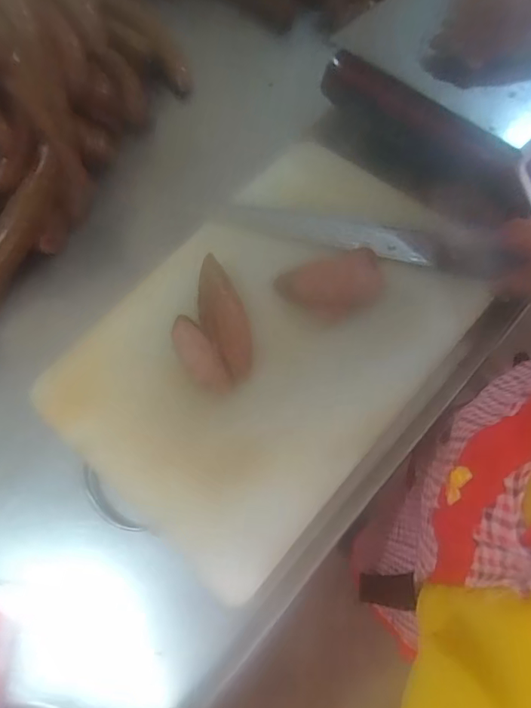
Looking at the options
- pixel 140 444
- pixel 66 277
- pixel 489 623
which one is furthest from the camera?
pixel 66 277

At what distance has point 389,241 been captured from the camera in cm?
53.3

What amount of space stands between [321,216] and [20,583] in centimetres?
48.0

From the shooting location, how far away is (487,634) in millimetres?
198

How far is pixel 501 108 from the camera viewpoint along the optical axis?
54.1 centimetres

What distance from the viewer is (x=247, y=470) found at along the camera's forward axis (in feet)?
1.428

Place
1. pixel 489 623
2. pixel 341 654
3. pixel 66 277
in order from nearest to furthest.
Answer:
pixel 489 623 < pixel 66 277 < pixel 341 654

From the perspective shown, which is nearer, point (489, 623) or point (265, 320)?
point (489, 623)

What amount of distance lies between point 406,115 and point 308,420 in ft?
1.084

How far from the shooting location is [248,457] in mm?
436

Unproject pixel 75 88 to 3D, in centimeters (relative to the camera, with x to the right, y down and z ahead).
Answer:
(-23.7, -33.2, 60.3)

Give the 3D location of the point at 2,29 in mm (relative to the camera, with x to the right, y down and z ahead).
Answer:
(-253, -312, 464)

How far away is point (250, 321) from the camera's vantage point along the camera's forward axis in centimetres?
46.6

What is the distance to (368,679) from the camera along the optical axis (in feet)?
3.625

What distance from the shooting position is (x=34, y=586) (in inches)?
17.66

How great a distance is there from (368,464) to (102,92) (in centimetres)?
56.0

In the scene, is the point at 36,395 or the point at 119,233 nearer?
the point at 36,395

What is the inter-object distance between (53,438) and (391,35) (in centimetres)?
71.4

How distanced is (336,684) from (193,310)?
3.386 feet

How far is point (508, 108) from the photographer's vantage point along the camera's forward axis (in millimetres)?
544

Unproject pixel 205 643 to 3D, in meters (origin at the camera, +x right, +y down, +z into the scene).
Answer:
(-0.050, 0.241, 0.401)

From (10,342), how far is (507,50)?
63.6 centimetres
